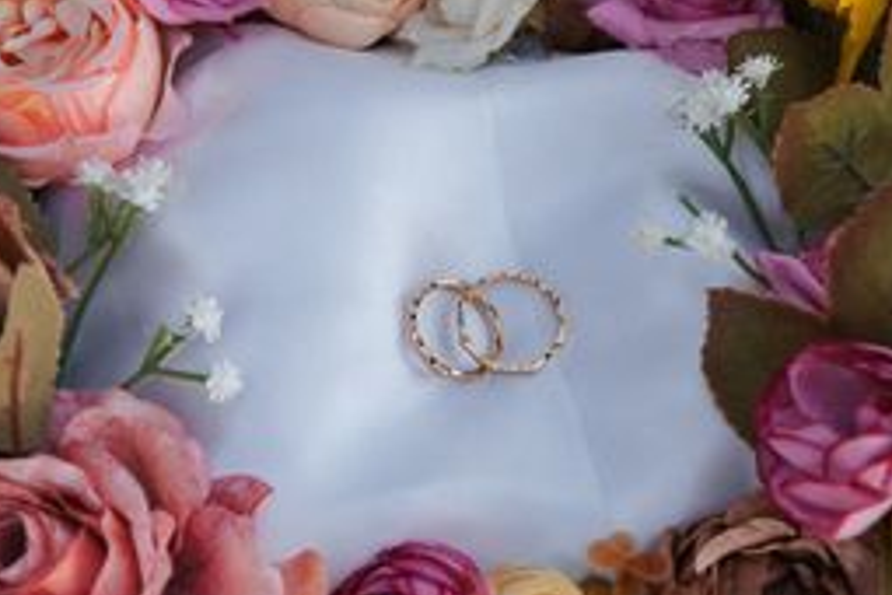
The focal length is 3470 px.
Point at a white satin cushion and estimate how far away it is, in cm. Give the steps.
Position in the image: (414, 211)
Endpoints: (64, 197), (750, 456)
Size in the image = sqrt((750 - 64)^2 + (456 - 197)^2) = 733 px
Physical size: about 14.8 cm
Distance from the camera = focal length * physical size / size in the image = 3470 * 14.8 / 733 = 70.1 cm
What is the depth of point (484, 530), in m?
0.694
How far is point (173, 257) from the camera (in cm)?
70.1
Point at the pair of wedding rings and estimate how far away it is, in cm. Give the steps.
Position in the image: (480, 323)
Endpoints: (404, 327), (571, 323)
Size in the image = sqrt((571 - 404)^2 + (327 - 323)^2) = 167 px
Physical size: about 3.4 cm
Distance from the camera = focal length * physical size / size in the image = 3470 * 3.4 / 167 = 70.6 cm
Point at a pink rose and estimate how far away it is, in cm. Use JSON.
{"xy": [82, 582], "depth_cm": 64.1}
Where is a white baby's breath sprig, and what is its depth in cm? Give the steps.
Position in the image: (110, 222)
Endpoints: (68, 344), (138, 159)
Size in the image = sqrt((138 - 68)^2 + (344 - 159)^2) = 198 px
Physical size: about 3.9 cm
Distance from the camera = focal length * physical size / size in the image = 3470 * 3.9 / 198 = 68.3 cm
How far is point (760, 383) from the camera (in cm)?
65.9
